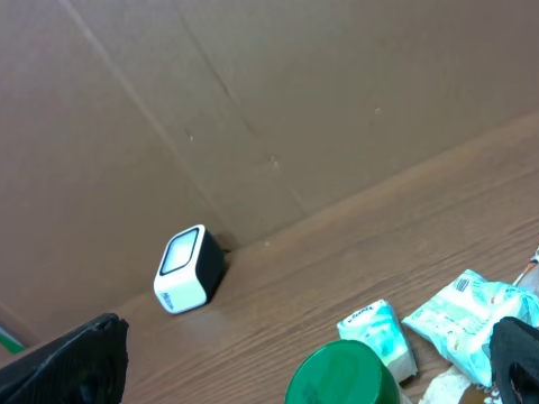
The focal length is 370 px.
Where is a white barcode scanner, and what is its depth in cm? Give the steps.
Pixel: (186, 269)
Edges: (169, 312), (209, 232)
Apparent size = √((209 − 169)² + (312 − 232)²) = 89 px
Physical size ≈ 14.1 cm
Depth = focal length × physical size ÷ apparent size = 370 × 14.1 ÷ 89 = 58.6 cm
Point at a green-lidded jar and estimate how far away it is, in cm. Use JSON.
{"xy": [344, 376], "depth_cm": 21.6}
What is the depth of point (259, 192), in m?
0.651
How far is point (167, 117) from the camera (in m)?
0.601
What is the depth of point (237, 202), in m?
0.664
